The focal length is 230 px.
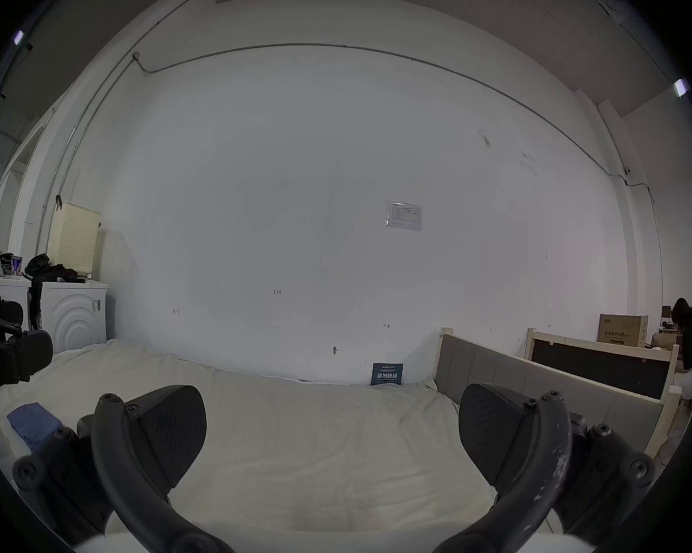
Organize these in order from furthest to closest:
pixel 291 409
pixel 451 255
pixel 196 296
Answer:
pixel 451 255, pixel 196 296, pixel 291 409

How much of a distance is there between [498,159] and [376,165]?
41.00 inches

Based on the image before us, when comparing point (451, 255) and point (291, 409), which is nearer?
point (291, 409)

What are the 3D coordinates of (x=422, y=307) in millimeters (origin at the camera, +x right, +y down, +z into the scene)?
(432, 176, 1235)

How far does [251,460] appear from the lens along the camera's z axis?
0.438 m

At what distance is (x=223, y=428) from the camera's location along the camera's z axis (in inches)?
21.43

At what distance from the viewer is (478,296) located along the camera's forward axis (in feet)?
4.202

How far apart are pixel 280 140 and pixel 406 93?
1.012 meters

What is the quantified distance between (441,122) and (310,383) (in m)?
1.898

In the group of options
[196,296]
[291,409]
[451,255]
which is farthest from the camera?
[451,255]

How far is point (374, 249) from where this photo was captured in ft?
4.022

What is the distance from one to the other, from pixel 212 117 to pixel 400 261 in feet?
5.329

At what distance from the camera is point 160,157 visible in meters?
1.118

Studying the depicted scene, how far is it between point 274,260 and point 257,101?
1.164 meters

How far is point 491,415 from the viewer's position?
6.7cm

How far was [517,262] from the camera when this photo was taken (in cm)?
133.2

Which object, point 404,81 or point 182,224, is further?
point 404,81

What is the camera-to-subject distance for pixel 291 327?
1153mm

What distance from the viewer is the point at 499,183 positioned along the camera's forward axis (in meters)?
1.348

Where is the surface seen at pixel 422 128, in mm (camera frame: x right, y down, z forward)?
(535, -1020, 1296)

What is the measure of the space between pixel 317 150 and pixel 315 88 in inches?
22.61

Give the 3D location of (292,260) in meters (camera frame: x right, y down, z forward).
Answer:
(-0.284, -0.083, 1.177)

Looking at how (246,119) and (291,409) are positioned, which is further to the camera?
(246,119)
